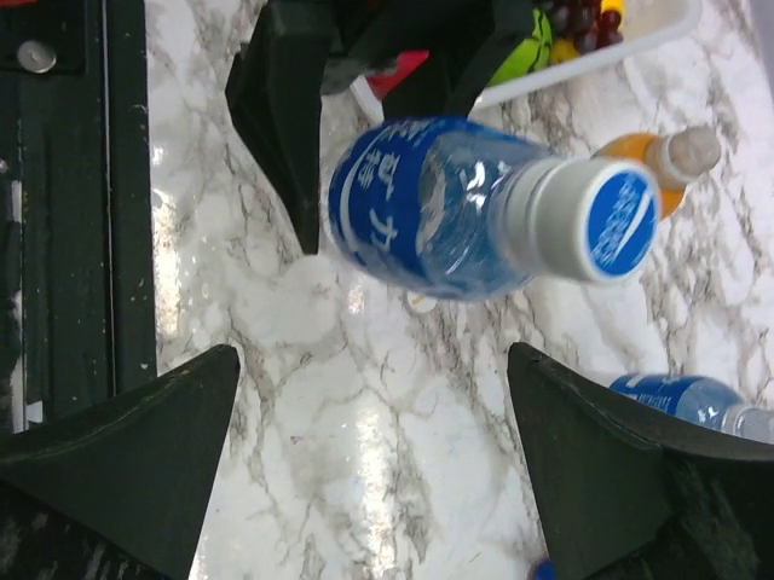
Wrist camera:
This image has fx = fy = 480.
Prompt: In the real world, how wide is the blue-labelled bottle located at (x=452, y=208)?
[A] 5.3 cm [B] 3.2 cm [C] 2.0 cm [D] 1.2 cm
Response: A

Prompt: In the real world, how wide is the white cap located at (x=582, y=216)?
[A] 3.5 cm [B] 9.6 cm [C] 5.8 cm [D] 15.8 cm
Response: A

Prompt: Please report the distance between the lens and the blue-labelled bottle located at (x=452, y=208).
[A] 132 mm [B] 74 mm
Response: A

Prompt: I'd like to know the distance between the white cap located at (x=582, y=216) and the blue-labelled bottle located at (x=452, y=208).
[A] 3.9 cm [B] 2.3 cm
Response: A

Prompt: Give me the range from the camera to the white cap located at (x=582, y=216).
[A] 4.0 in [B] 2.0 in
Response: A

